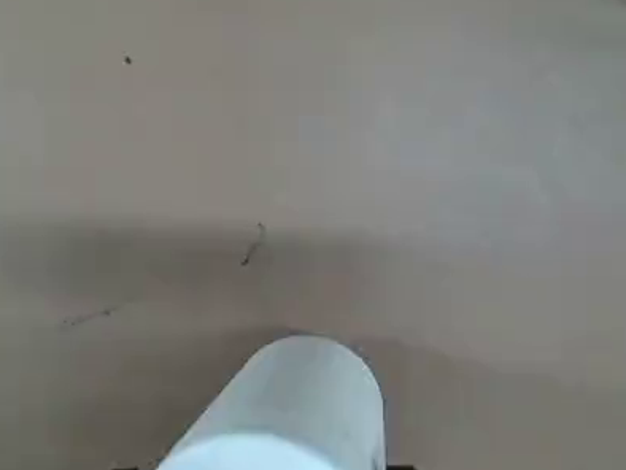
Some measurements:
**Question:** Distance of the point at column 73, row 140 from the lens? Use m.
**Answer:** 0.269m

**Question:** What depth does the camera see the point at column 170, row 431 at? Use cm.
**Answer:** 27.3cm

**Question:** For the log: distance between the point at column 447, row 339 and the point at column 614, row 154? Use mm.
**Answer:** 103mm

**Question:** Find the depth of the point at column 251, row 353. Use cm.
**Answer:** 26.9cm

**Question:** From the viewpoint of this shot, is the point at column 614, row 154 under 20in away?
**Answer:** Yes

